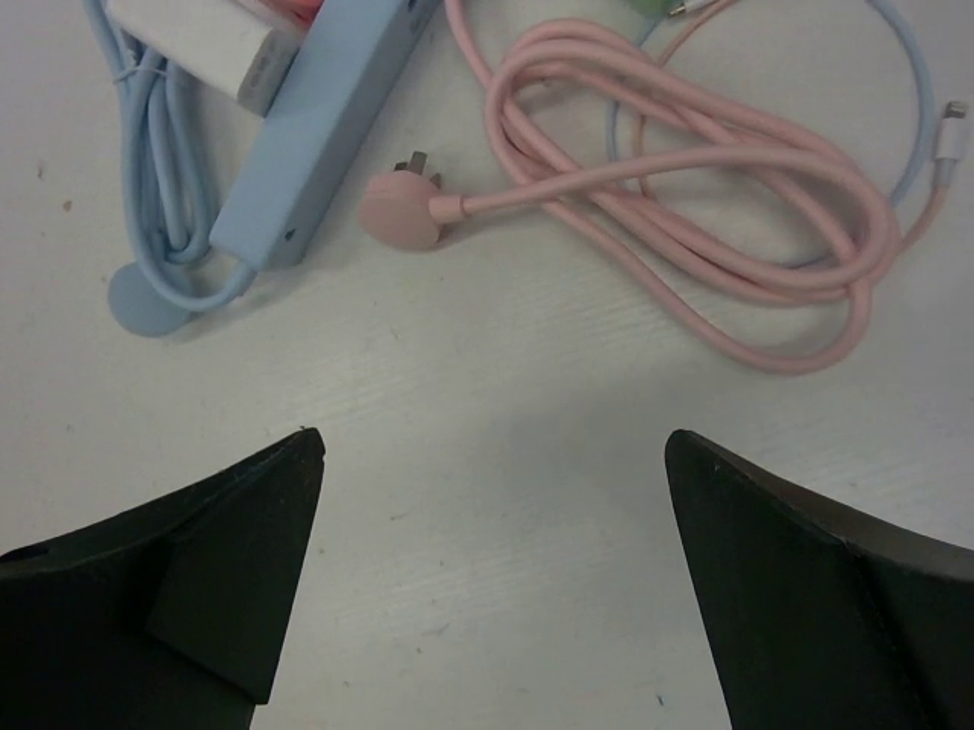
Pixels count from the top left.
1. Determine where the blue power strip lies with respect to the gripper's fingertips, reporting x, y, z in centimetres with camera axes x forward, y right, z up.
(8.3, -5.3, 14.9)
